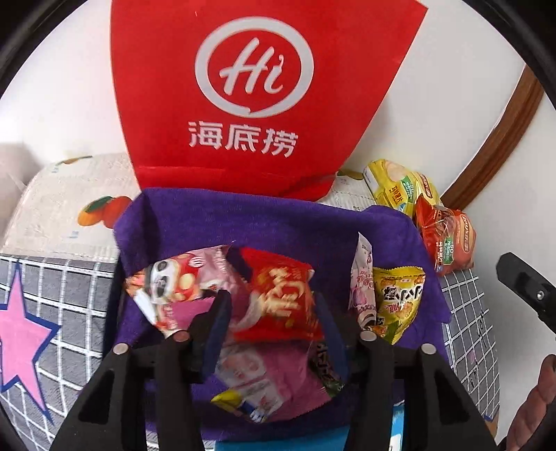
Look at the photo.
Ranking the spot at pixel [253, 323] and the purple cloth at pixel [278, 222] by distance from the camera, which comes out farther? Tell me briefly. The more distant is the purple cloth at pixel [278, 222].
If you stretched a string from the purple cloth at pixel [278, 222] straight to the spot at pixel [289, 145], how long would it be? A rough figure will do. Tell me briefly. 8cm or so.
The spot at pixel [368, 104] closer than the spot at pixel [205, 359]? no
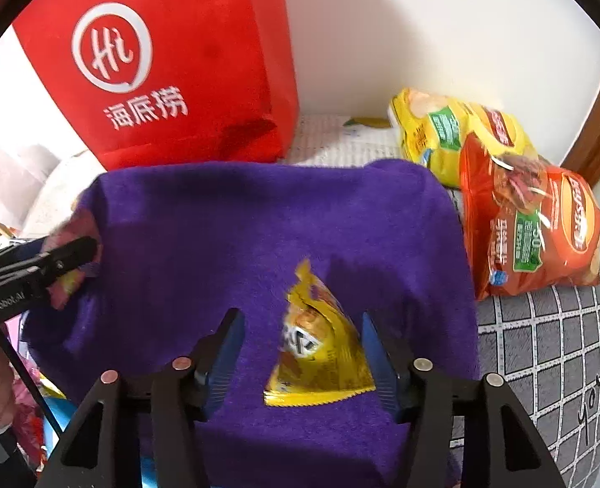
If you stretched a string from the yellow chip bag at pixel [442, 131] straight to the towel at pixel [235, 223], how long would it be? A rough figure will do. Tell me briefly. 18cm or so.
The spot at pixel [456, 228] closer than the spot at pixel [165, 281]? yes
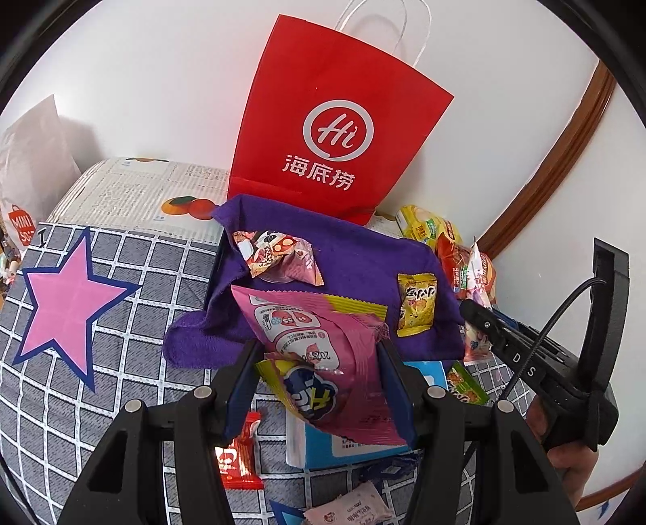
If you stretched a string from the small yellow packet at pixel [416, 303] straight to the printed carton at pixel [350, 450], how long would it be? A rough figure will do. Tell me briefly. 20cm or so.
The red packet at pixel [238, 456] closer than the crumpled pink pack at pixel [279, 255]? yes
